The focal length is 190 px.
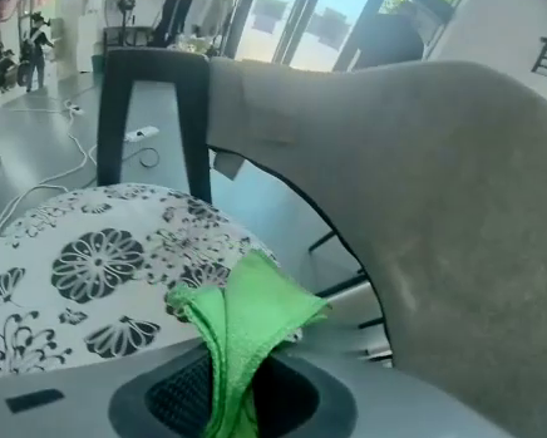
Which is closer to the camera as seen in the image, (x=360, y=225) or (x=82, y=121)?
(x=360, y=225)

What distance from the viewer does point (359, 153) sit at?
190mm

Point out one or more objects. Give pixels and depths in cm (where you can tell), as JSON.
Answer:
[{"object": "seat", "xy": [87, 272], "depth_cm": 13.5}, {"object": "cloth", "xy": [245, 314]}, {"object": "grey backrest", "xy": [437, 201]}]

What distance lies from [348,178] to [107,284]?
27.8 centimetres

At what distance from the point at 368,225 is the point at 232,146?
0.617 feet

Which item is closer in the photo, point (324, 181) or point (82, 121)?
point (324, 181)

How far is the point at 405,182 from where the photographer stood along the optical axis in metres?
0.172

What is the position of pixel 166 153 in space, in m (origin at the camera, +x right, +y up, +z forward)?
(-0.641, 0.422, 1.031)

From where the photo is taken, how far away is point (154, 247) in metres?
0.193

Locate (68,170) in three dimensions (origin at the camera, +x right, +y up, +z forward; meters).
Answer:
(-1.037, 0.303, 0.634)

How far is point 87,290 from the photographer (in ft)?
0.411

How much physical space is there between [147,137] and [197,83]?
119.9 centimetres

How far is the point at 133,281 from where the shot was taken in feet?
0.521

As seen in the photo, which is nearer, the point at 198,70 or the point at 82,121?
the point at 198,70

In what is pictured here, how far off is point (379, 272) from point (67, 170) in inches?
50.67

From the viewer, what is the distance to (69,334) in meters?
0.091

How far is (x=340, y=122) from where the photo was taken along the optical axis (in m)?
0.189

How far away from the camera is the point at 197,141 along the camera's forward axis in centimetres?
23.8
